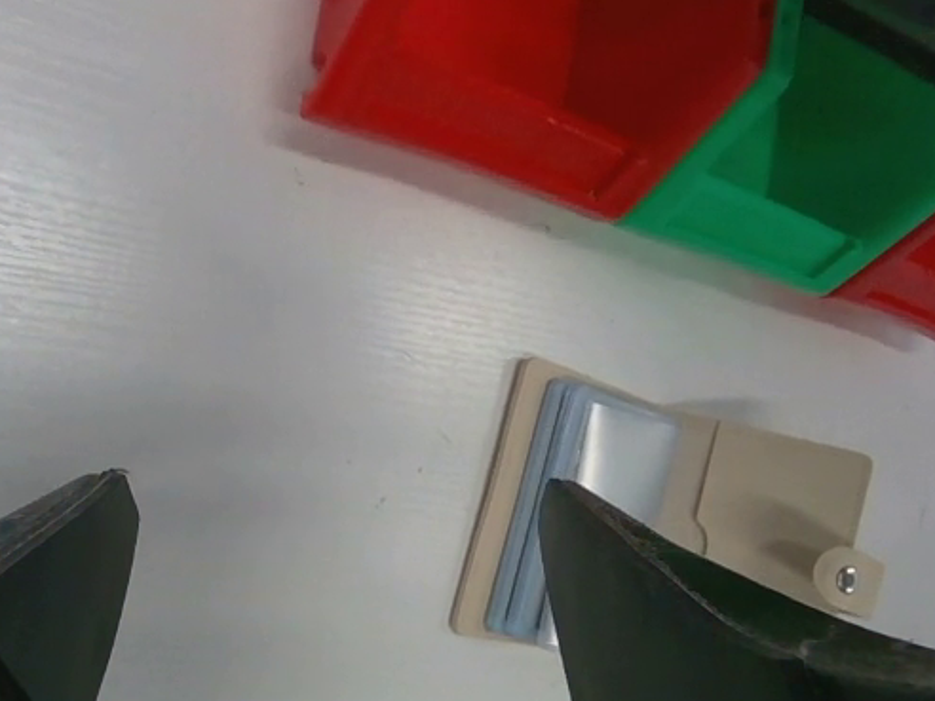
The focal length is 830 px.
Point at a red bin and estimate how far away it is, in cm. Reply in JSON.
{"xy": [540, 57], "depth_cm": 29.3}
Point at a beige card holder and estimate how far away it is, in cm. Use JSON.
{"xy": [764, 498], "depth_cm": 32.6}
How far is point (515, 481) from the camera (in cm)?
30.5
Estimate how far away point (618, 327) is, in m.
0.324
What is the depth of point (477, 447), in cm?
29.6
